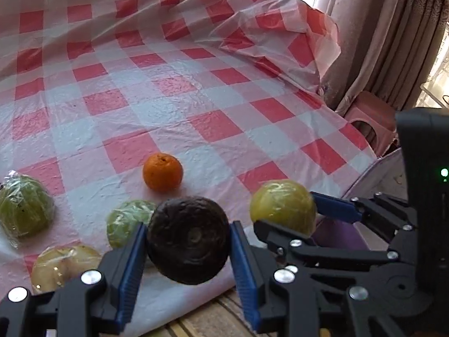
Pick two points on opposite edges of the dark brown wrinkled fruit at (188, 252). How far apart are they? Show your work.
Real span: about 4.0 cm
Edges: (186, 196), (190, 285)
Span in pixels = sqrt((190 - 186)^2 + (285 - 196)^2) = 89 px
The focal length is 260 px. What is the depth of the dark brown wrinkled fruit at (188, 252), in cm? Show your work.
Distance from the camera = focal length * real span / span in pixels = 260 * 4.0 / 89 = 11.7 cm
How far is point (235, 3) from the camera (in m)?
0.468
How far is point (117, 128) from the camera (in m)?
0.305
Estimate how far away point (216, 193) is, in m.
0.254
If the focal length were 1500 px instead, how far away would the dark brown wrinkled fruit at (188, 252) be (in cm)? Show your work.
Distance from the camera = focal length * real span / span in pixels = 1500 * 4.0 / 89 = 67.4 cm
